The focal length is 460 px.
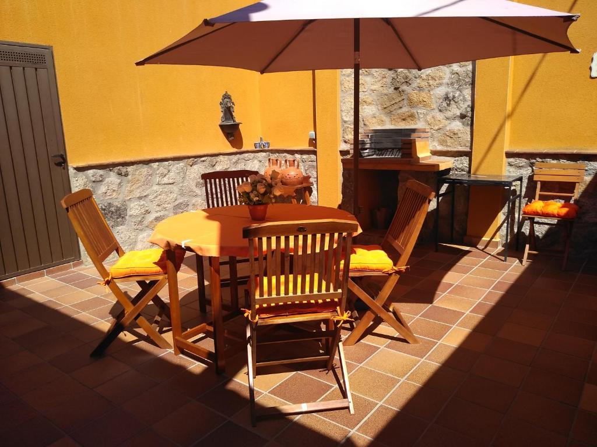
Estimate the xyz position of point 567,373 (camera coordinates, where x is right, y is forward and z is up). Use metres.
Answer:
(1.50, 2.57, -0.84)

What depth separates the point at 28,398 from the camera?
246cm

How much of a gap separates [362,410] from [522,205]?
11.5ft

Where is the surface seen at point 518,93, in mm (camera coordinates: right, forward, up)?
(2232, 4684, 1316)

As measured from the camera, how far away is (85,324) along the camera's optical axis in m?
3.37

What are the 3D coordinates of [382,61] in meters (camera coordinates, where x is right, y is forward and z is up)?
(0.68, 3.75, 1.32)

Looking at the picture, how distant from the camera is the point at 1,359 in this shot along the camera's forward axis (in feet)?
9.48

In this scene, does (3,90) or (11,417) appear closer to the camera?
(11,417)

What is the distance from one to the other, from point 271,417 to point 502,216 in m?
3.75

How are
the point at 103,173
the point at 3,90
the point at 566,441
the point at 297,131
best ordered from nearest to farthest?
1. the point at 566,441
2. the point at 3,90
3. the point at 103,173
4. the point at 297,131

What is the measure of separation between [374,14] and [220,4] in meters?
4.22

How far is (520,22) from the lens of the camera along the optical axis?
260 centimetres

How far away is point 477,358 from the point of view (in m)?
2.75

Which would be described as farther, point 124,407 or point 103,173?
point 103,173

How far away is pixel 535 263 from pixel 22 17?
5267mm

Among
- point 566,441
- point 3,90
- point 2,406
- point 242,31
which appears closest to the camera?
point 566,441

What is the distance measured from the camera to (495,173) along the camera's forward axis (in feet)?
16.0

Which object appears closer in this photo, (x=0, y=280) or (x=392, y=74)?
(x=0, y=280)

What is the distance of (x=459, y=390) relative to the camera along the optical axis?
7.99ft

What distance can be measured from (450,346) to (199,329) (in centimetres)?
160

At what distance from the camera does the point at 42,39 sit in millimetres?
4250

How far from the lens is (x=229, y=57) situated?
3.34 m

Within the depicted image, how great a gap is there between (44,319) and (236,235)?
1.91 meters
